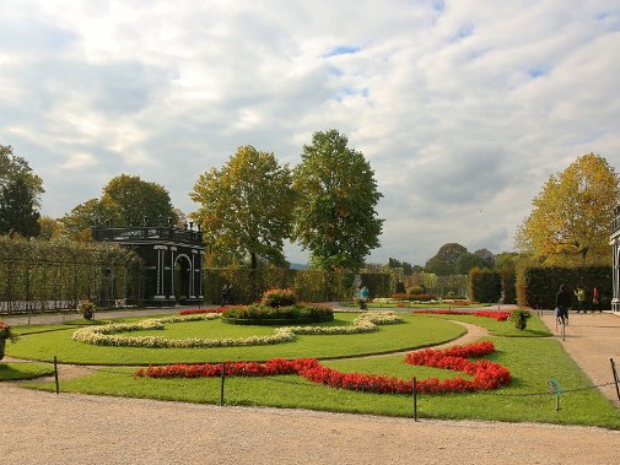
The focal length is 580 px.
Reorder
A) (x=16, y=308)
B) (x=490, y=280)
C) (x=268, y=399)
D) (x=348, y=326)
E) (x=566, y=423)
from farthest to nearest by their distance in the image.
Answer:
(x=490, y=280)
(x=16, y=308)
(x=348, y=326)
(x=268, y=399)
(x=566, y=423)

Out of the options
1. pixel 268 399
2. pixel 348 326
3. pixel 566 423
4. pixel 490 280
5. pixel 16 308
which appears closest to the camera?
pixel 566 423

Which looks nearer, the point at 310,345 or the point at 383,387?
the point at 383,387

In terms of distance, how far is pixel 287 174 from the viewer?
185 ft

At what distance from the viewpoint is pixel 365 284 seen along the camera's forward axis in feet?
210

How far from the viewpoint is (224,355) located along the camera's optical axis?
15.5 meters

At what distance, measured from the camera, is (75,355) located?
50.9 feet

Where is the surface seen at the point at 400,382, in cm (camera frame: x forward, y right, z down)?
(1080, 173, 286)

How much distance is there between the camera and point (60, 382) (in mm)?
11724

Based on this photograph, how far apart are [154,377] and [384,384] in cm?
496

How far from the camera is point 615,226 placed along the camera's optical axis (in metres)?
43.4

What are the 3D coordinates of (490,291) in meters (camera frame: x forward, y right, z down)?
(57.46, 18.09, 5.96)

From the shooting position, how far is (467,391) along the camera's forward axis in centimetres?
1082

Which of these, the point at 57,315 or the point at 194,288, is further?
the point at 194,288

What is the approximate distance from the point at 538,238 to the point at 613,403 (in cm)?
4595

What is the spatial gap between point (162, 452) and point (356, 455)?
2.36 m

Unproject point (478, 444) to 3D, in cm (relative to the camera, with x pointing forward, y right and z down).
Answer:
(732, 218, 276)

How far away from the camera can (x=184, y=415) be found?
8.92 metres

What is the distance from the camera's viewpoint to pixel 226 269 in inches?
2003

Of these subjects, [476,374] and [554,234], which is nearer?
[476,374]

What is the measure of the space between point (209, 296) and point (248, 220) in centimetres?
797

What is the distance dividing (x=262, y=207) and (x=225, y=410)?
4493cm

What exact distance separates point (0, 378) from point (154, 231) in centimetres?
3362
